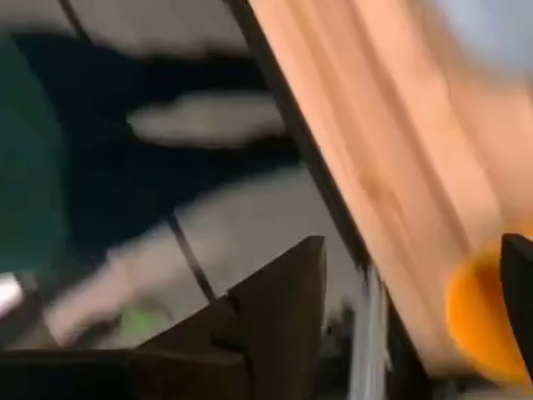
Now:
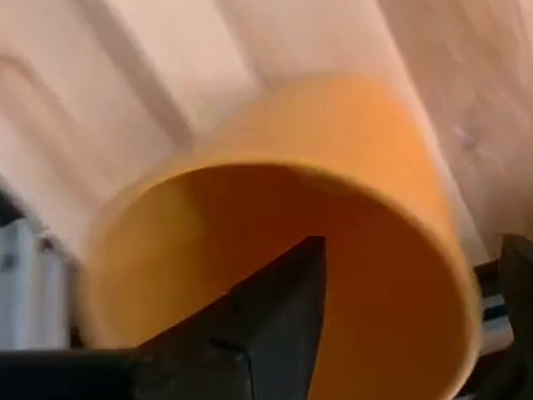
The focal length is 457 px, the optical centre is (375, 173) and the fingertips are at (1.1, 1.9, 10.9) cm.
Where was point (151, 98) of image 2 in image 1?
[449, 218]
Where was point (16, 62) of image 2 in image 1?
[390, 193]
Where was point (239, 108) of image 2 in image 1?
[493, 232]
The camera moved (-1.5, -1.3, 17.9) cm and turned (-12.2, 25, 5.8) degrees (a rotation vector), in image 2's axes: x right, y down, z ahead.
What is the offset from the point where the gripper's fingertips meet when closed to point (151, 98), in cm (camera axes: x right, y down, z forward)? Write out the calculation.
In image 1: (449, 218)
Lens distortion: small
Corrected for the turn = (449, 218) rotated by (12.2, -25, -5.8) degrees = (244, 121)
Disparity in x = 244 − 151 = 93 px
Pixels from centre = 244 − 375 = -131 px
Depth = (focal length × move right − pixels from centre × move ahead) / disparity = (457 × (-1.5) − (-131) × 17.9) / 93 = (-685.5 − (-2344.9)) / 93 = 1659.4 / 93 = 17.8 cm
Right of the camera = (x − centre x) × depth / focal length = (151 − 375) × 17.8 / 457 = -8.7 cm
Down from the camera = (y − centre y) × depth / focal length = (98 − 173) × 17.8 / 457 = -2.9 cm
From the fingertips = (right, down, depth) − fingertips = (-8.7, -2.9, 17.8) − (1.1, 1.9, 10.9) = (-9.8, -4.8, 6.9) cm
Between the fingers? no
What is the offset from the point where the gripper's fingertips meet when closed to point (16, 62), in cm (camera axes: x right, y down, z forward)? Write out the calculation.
In image 1: (390, 193)
Lens distortion: small
Corrected for the turn = (390, 193) rotated by (12.2, -25, -5.8) degrees = (175, 100)
Disparity in x = 175 − 16 = 159 px
Pixels from centre = 175 − 375 = -200 px
Depth = (focal length × move right − pixels from centre × move ahead) / disparity = (457 × (-1.5) − (-200) × 17.9) / 159 = (-685.5 − (-3580)) / 159 = 2894.5 / 159 = 18.2 cm
Right of the camera ≈ -14.6 cm
Down from the camera ≈ -4.5 cm
From the fingertips = (right, down, depth) − fingertips = (-14.6, -4.5, 18.2) − (1.1, 1.9, 10.9) = (-15.7, -6.4, 7.3) cm
Between the fingers? no
